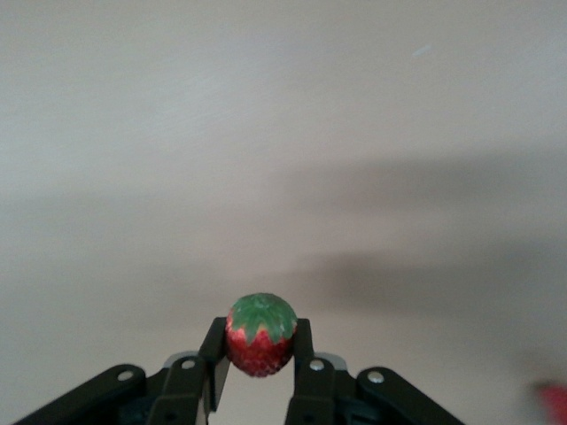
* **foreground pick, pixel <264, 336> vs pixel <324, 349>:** Pixel <264, 336>.
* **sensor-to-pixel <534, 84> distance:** 0.199 m.
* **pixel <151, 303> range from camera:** 0.267 m.
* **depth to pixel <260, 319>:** 0.131 m.
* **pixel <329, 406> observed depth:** 0.090 m.
